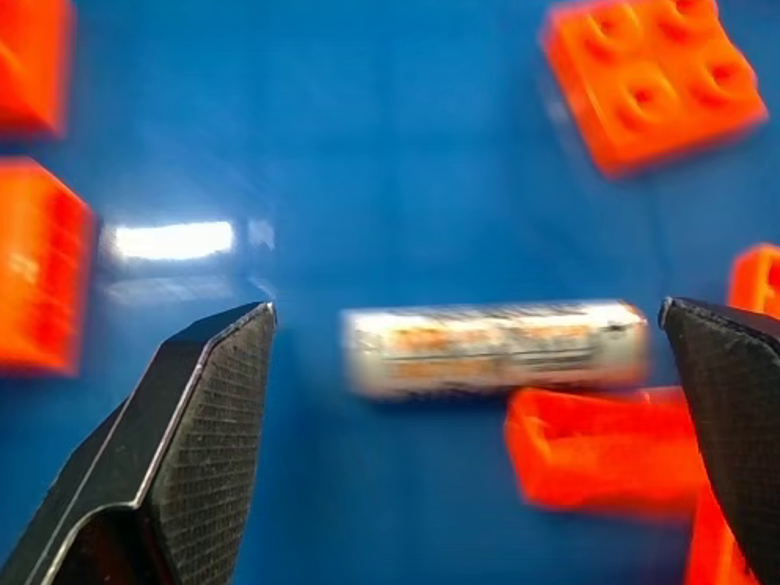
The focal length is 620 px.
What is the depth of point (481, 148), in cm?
13.0
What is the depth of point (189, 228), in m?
0.123
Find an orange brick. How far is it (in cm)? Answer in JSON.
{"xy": [598, 447], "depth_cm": 10.3}
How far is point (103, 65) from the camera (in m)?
0.131
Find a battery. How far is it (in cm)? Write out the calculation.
Position in the image: (496, 348)
Edges: (345, 355), (649, 341)
Size in pixels = sqrt((649 - 345)^2 + (355 - 341)^2) = 304 px
Physical size ≈ 5.4 cm
Depth = focal length * physical size / size in pixels = 620 * 5.4 / 304 = 11.0 cm
